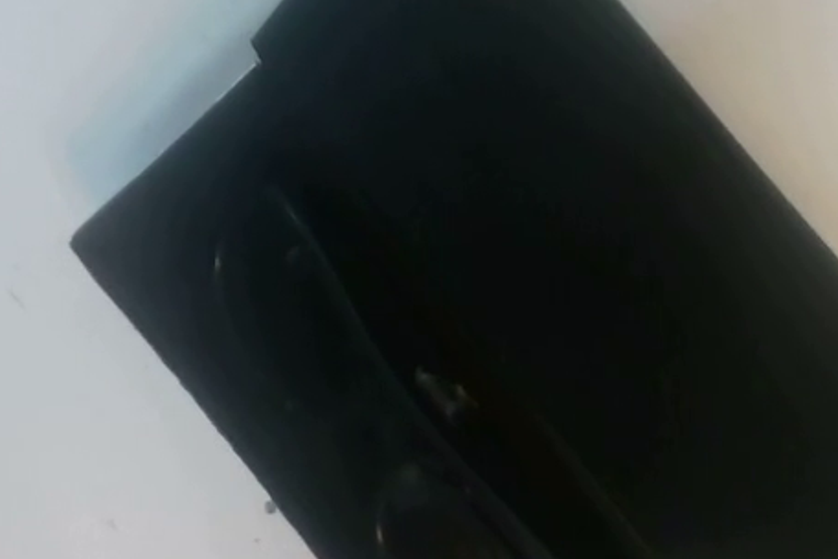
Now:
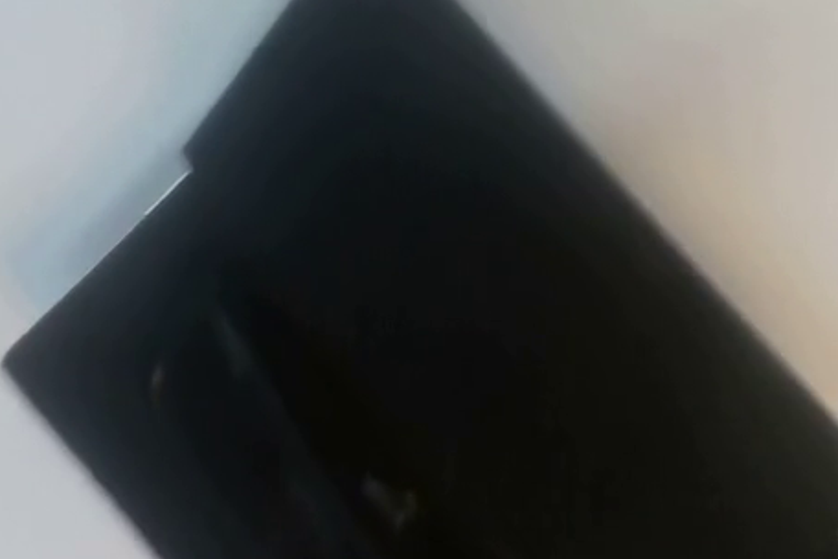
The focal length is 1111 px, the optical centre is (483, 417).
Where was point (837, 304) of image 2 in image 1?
out of view
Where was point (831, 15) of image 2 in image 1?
out of view
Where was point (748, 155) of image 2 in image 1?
[801, 73]
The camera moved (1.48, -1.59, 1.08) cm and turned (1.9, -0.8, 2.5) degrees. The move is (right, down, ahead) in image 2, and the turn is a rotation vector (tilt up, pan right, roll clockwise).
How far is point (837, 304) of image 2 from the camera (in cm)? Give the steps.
Same point in image 1: out of view, so can't triangulate
Depth by eye: about 24.9 cm
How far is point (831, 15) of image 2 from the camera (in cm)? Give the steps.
Same point in image 1: out of view, so can't triangulate
Depth by eye: about 25.3 cm
